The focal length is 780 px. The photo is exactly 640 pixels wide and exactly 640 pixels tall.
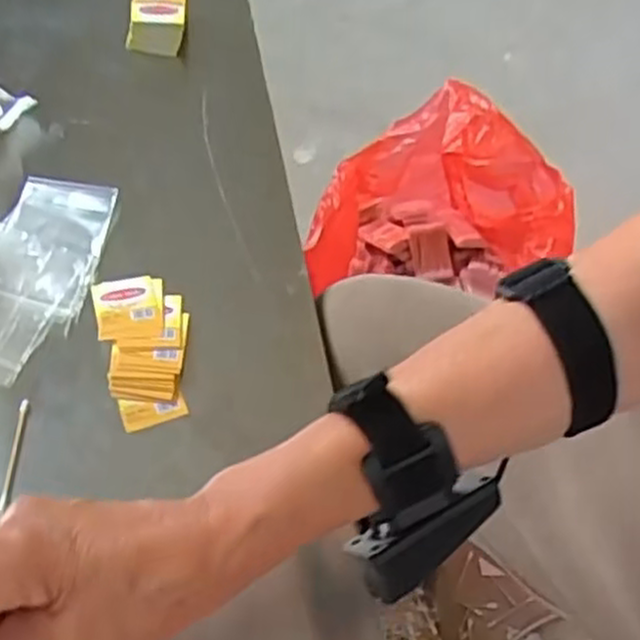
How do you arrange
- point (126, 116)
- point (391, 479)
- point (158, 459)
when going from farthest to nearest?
point (126, 116) > point (158, 459) > point (391, 479)

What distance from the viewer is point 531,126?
143.1cm

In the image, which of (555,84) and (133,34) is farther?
(555,84)

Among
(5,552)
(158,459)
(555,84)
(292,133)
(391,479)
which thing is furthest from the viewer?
(555,84)

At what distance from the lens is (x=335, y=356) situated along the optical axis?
495 mm

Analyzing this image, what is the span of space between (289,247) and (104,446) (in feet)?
0.613

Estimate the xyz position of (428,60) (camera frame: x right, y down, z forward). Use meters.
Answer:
(0.165, -0.398, 1.313)

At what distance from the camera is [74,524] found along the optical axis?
283mm

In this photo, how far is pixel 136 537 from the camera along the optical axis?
0.934ft

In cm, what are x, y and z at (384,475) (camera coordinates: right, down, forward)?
(2.5, 6.1, 30.1)

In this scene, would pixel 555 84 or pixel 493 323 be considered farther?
pixel 555 84

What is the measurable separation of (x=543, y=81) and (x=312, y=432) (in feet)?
4.095

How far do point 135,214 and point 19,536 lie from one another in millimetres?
303

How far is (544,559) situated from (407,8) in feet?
3.519

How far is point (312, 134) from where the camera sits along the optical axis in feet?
4.028

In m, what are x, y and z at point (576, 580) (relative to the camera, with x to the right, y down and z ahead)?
(0.145, 0.148, 0.438)

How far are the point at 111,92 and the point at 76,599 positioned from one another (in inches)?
16.81

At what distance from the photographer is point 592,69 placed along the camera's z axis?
4.817 ft

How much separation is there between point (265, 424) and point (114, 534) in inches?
7.52

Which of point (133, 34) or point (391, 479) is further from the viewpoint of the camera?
point (133, 34)

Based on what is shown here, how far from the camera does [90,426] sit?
1.481 feet

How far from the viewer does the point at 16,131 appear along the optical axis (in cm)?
57.1

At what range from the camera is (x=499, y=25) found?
133.5 centimetres
